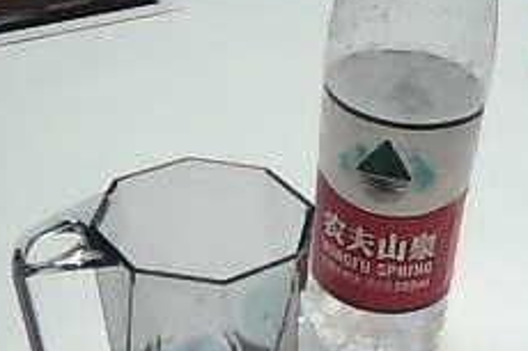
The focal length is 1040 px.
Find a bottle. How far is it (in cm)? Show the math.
Location: (409, 40)
Edges: (324, 76), (483, 99)
Apparent size = sqrt((483 - 324)**2 + (99 - 76)**2) = 161 px
True size ~ 6.1 cm
Depth = focal length * true size / apparent size = 1040 * 6.1 / 161 = 39.4 cm
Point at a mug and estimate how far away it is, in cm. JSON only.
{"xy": [191, 242], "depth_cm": 40.6}
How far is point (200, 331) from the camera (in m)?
0.36
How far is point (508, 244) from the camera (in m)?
0.55
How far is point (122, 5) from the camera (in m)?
0.76
